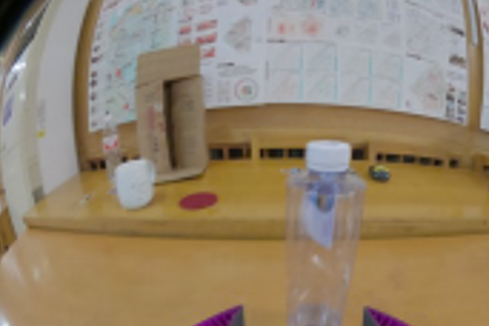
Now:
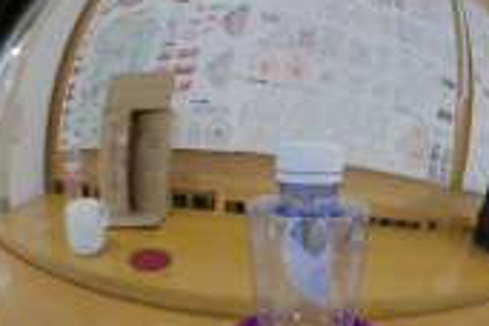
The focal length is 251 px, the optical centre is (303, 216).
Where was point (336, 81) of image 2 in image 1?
[349, 34]
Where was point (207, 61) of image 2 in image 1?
[226, 29]
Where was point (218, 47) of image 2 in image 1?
[235, 16]
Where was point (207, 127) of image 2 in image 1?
[235, 86]
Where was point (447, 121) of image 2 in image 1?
[460, 66]
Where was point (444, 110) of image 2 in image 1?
[456, 55]
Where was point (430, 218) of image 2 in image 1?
[451, 156]
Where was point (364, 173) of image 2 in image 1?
[385, 114]
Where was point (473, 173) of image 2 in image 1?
out of view
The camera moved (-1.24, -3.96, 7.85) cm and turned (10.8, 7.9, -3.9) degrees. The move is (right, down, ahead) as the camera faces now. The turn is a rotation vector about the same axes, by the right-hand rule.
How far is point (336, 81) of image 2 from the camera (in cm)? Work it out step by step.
In image 1: (349, 34)
Lens distortion: too large to triangulate
Depth by eye ≈ 74.4 cm
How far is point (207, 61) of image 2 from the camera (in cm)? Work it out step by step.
In image 1: (226, 29)
Lens distortion: too large to triangulate
Depth by eye ≈ 66.0 cm
